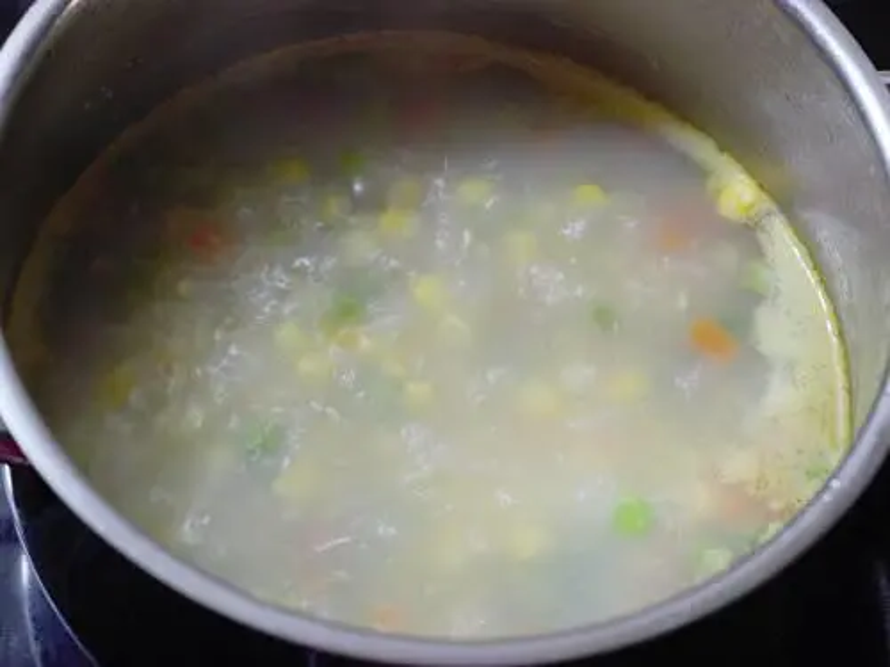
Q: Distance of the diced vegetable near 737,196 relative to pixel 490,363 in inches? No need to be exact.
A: 3 in.
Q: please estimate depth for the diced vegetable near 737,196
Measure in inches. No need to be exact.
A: 21 in.
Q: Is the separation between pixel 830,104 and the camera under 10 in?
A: No.
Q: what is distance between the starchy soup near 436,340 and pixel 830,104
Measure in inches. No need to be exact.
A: 4 in.
